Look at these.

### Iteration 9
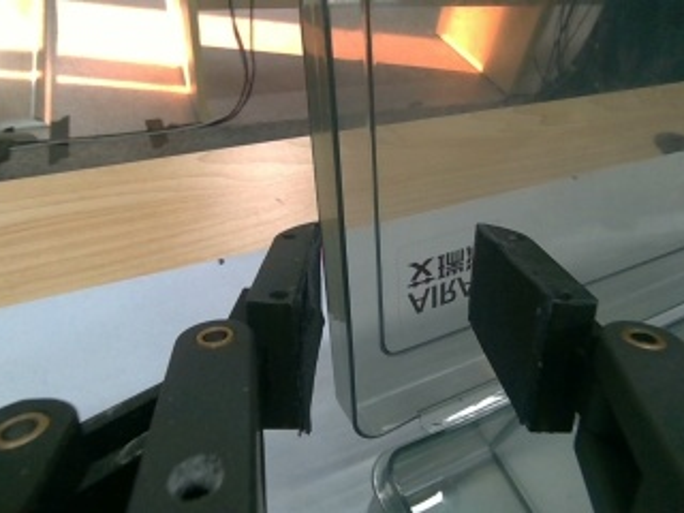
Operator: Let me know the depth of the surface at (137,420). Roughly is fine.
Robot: 7 centimeters.

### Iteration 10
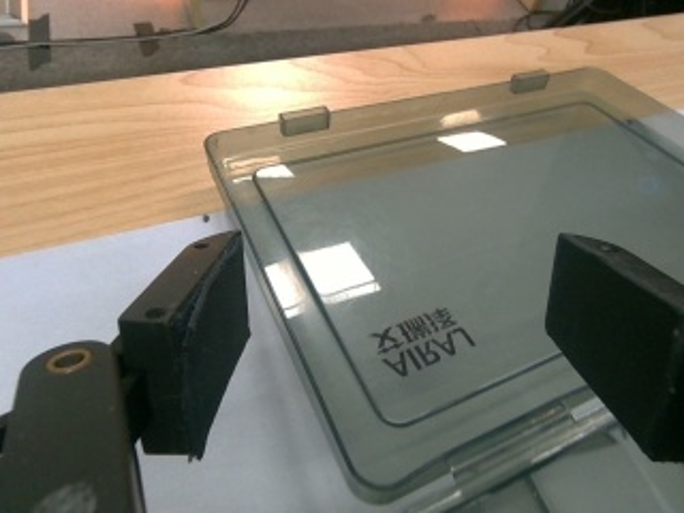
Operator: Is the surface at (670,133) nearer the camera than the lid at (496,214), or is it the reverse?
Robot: The lid at (496,214).
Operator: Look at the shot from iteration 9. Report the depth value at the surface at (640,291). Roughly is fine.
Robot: 17 centimeters.
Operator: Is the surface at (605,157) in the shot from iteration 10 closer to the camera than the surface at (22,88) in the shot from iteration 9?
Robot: Yes.

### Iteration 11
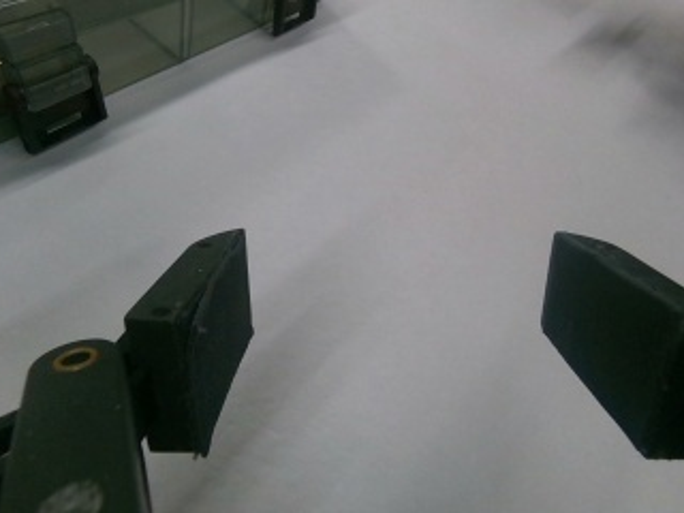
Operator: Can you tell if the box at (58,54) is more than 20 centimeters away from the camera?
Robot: No.
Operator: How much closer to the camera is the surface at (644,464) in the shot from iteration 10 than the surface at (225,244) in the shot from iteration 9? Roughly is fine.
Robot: 9 centimeters.
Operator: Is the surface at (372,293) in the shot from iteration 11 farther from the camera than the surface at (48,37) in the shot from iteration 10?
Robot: No.
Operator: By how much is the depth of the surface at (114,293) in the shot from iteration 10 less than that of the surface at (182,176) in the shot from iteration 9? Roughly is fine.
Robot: 12 centimeters.
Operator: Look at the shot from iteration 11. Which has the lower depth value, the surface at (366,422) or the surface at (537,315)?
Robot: The surface at (366,422).
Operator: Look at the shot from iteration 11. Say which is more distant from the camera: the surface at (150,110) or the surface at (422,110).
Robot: The surface at (422,110).
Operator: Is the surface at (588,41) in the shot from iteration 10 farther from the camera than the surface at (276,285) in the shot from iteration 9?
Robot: Yes.
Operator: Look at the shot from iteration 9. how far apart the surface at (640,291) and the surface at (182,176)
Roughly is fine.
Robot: 22 centimeters.
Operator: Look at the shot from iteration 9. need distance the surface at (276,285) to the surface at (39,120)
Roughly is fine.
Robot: 157 centimeters.
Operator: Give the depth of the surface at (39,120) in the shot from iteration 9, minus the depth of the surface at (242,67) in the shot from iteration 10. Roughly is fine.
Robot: 111 centimeters.
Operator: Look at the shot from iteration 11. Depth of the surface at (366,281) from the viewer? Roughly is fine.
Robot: 17 centimeters.
